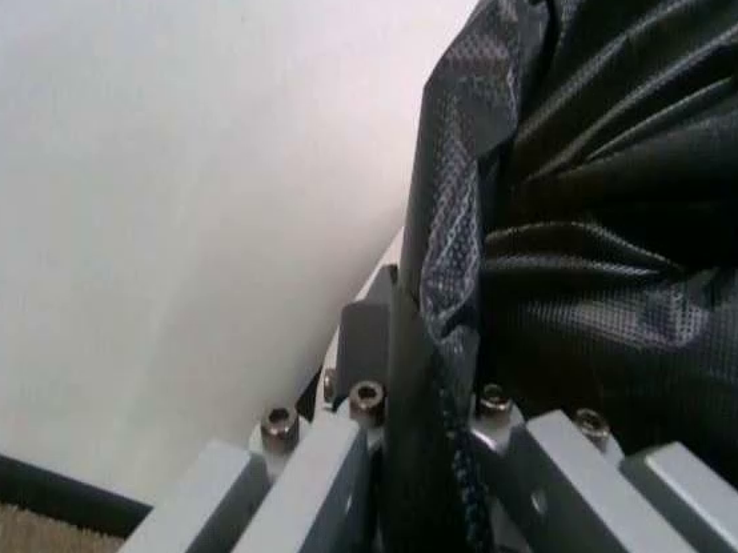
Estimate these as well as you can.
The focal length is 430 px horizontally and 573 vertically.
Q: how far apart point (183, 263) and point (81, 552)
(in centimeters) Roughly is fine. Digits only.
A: 30
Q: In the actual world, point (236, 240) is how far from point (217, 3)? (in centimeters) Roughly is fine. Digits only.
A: 13
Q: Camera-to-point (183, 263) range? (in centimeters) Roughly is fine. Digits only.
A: 33
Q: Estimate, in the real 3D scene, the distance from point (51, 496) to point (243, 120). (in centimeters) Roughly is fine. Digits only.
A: 37
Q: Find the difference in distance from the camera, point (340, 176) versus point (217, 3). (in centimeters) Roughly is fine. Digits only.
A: 6
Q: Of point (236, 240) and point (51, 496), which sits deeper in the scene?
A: point (51, 496)
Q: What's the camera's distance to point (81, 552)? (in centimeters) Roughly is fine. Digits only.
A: 45
